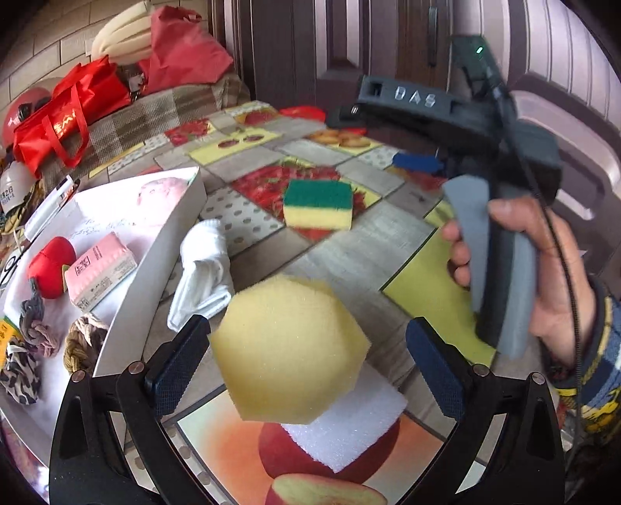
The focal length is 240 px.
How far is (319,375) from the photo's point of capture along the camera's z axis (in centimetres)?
6.9

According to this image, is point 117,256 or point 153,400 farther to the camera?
point 117,256

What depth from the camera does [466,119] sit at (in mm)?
84

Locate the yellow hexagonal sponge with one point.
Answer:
(289, 349)

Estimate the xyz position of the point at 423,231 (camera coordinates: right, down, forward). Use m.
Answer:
(0.109, -0.021, 0.206)

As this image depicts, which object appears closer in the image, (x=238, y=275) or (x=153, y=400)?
(x=153, y=400)

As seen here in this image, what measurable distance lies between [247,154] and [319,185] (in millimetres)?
189

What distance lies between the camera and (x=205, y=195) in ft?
0.804

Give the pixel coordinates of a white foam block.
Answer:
(349, 431)

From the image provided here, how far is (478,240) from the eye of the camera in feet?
0.389

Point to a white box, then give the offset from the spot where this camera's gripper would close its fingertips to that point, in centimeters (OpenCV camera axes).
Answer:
(163, 248), offset (-10.9, -3.9, 2.7)

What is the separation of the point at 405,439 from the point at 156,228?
10.77 inches

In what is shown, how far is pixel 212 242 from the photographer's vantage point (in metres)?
0.154

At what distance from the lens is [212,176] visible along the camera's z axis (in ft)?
0.957

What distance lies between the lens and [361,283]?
0.167 meters

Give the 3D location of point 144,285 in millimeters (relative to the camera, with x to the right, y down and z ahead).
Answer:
(-107, 21, 130)

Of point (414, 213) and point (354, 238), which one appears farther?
point (414, 213)

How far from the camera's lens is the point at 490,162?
97 millimetres

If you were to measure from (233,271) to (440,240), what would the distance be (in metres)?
0.183
